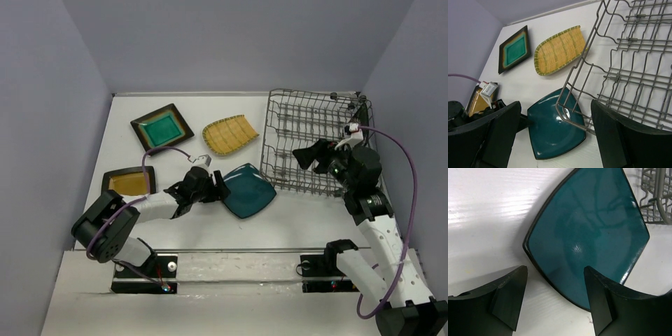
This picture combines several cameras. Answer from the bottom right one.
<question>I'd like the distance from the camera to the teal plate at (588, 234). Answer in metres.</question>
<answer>0.169m.</answer>
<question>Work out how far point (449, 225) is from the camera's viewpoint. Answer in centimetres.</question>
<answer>11.3cm.</answer>
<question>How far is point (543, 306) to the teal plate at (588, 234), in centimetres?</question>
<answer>10.5cm.</answer>
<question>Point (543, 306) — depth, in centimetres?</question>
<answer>17.3cm.</answer>
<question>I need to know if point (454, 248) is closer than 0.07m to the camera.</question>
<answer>No.</answer>
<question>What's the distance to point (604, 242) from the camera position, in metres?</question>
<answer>0.187m.</answer>
